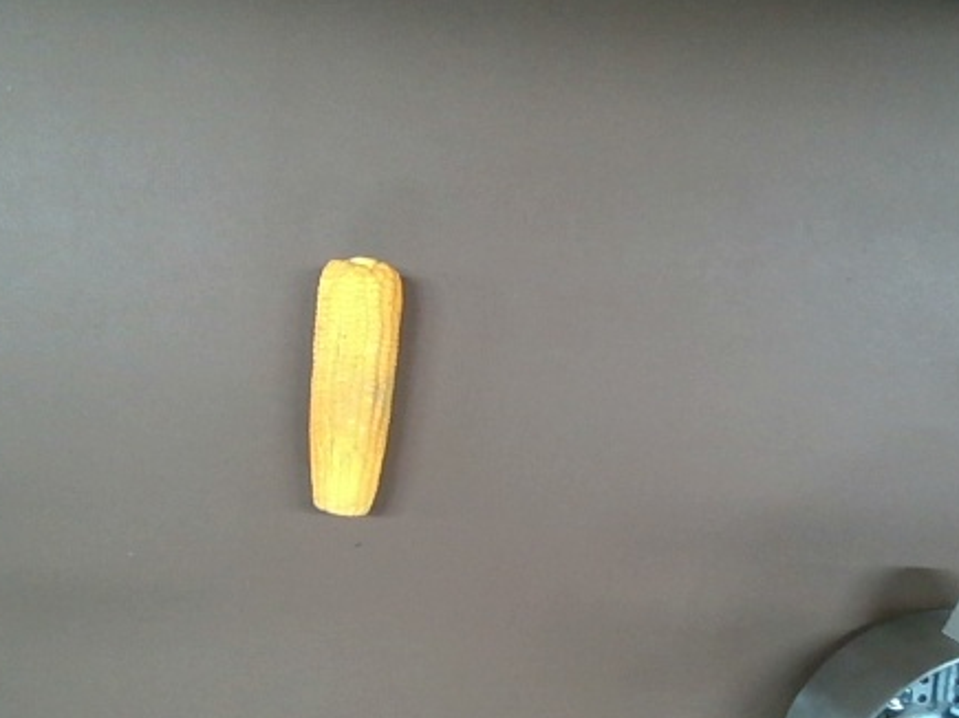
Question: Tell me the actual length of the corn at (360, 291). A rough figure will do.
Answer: 15 centimetres or so.

